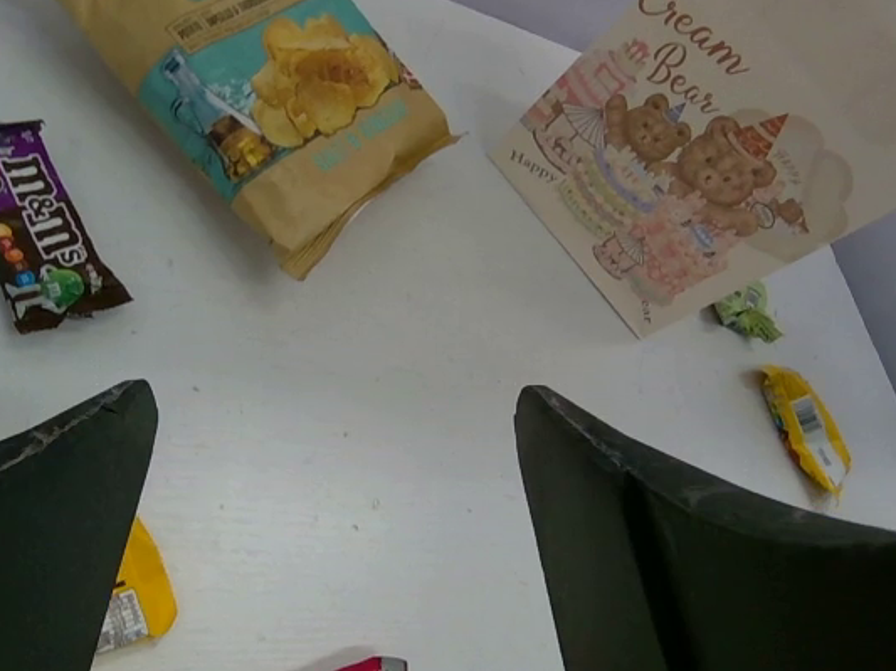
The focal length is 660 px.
The small purple packet at [52, 274] lies at a distance from the yellow packet at [807, 426] of about 24.3 inches.
The real width of the yellow packet at [807, 426] is roughly 1.9 inches.
Of the paper bag at [725, 133] and the small purple packet at [52, 274], the one farther from the camera is the paper bag.
Between the yellow packet at [807, 426] and the chip bag at [212, 14], the greater distance from the camera belongs to the yellow packet.
The 3D distance between the paper bag at [725, 133] and the chip bag at [212, 14] comes to 13.7 inches.
